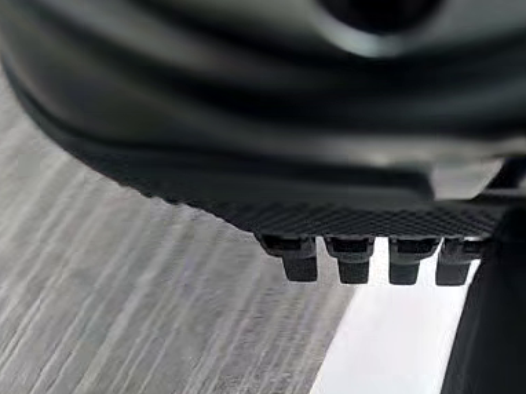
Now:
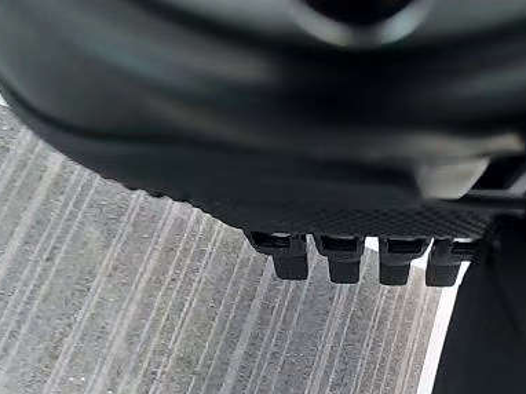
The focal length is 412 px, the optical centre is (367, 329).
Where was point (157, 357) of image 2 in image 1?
[49, 265]
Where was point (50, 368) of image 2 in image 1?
out of view
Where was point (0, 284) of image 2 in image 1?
out of view
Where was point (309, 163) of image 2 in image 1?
on the gripper
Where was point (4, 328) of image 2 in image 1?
out of view
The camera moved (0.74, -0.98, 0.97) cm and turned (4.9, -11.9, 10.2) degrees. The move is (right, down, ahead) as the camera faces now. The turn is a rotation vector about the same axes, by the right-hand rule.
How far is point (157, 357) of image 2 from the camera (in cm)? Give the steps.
In image 1: (49, 265)
Lens distortion: small
With the camera's turn undone = (49, 265) rotated by (-4.9, 11.9, -10.2) degrees = (166, 349)
Disparity in x = 166 - 157 = 9 px, too small to triangulate
Depth by eye: about 57.2 cm
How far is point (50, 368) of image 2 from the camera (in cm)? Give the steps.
In image 1: out of view, so can't triangulate
Depth by eye: about 53.8 cm
